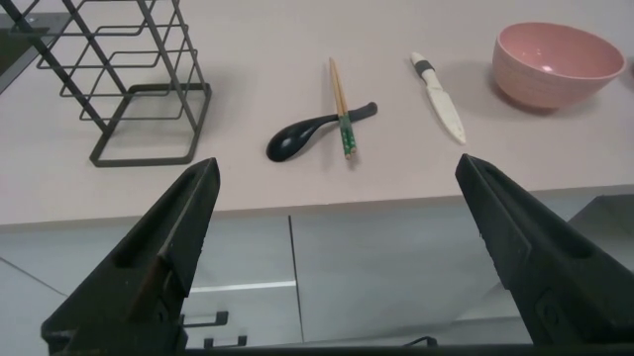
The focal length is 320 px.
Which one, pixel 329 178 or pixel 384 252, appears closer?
pixel 329 178

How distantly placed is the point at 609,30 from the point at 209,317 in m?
0.998

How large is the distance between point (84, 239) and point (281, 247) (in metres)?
0.237

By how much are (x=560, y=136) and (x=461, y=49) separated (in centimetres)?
24.0

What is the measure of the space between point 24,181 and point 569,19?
976 mm

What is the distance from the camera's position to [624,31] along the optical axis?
64.5cm

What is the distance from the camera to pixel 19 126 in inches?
16.43

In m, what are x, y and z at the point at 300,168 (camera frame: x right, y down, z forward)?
(-0.017, -0.016, 0.365)

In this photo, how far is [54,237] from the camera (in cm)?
37.0

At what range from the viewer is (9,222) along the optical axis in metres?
0.322

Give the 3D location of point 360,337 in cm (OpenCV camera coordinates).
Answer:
(13.4, 47.3, 97.7)

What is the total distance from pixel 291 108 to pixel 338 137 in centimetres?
8.5

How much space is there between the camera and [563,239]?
0.081 meters

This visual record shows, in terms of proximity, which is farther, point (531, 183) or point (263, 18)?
point (263, 18)

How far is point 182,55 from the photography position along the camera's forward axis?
0.529m

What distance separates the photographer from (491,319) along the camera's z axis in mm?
999

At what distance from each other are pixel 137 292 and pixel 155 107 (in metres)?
0.425

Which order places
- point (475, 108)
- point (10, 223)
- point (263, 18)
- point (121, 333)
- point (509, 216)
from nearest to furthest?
1. point (121, 333)
2. point (509, 216)
3. point (10, 223)
4. point (475, 108)
5. point (263, 18)

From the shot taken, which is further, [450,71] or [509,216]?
[450,71]

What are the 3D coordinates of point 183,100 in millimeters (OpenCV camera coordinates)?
(-145, -90, 353)

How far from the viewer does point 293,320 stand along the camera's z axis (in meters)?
0.743

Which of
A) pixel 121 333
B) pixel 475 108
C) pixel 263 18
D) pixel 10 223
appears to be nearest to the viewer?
pixel 121 333

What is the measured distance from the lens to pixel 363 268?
0.524 meters
